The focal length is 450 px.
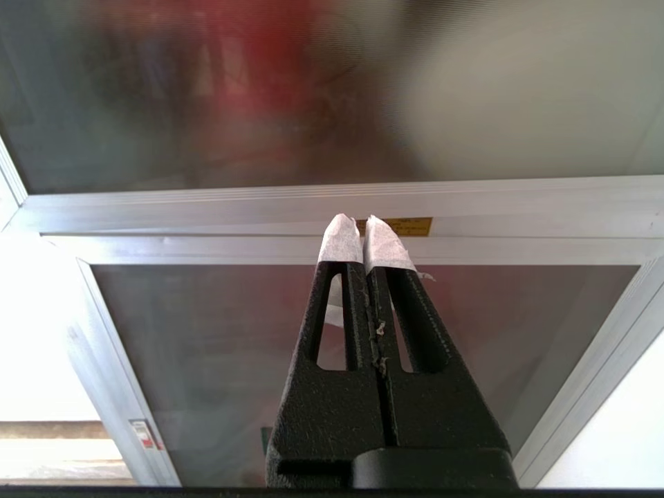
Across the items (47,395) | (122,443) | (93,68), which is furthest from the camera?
(47,395)

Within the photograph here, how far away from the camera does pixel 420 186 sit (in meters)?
0.378

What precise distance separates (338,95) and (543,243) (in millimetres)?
231

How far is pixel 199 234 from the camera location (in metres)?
0.389

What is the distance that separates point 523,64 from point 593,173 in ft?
0.395

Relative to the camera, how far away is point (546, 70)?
0.337m

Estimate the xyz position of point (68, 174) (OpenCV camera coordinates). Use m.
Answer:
(-0.219, -0.062, 0.364)

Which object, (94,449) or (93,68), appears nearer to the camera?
(93,68)

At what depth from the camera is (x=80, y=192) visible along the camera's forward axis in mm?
372

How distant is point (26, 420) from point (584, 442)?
112.8cm

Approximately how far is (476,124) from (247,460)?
579 millimetres

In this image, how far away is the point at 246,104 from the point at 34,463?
3.788 feet

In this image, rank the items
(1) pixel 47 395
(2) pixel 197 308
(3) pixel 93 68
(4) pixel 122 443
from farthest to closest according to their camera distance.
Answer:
1. (1) pixel 47 395
2. (4) pixel 122 443
3. (2) pixel 197 308
4. (3) pixel 93 68

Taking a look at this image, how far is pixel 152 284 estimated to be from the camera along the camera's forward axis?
1.404 ft

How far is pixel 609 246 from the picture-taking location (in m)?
0.417

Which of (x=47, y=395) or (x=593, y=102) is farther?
(x=47, y=395)

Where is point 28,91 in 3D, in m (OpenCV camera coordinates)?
(-0.224, -0.116, 0.323)

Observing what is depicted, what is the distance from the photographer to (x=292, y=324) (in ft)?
1.555

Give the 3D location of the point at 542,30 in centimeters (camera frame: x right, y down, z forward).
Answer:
(15.1, -15.7, 32.1)

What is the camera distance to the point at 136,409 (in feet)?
1.897

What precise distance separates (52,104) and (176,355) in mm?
291

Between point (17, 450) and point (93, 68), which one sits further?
point (17, 450)

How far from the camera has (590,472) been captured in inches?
24.77
